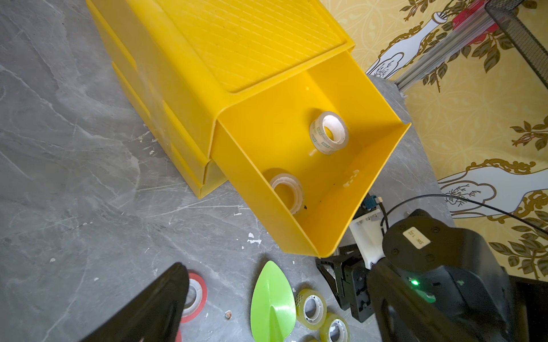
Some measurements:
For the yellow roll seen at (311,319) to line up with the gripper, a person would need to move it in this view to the left.
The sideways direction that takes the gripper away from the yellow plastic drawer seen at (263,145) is right.
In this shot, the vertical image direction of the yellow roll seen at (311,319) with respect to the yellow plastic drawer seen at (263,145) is down.
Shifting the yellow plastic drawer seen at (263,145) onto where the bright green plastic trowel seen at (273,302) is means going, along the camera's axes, 0.9 centimetres to the right, 21.4 centimetres down and 8.6 centimetres forward.
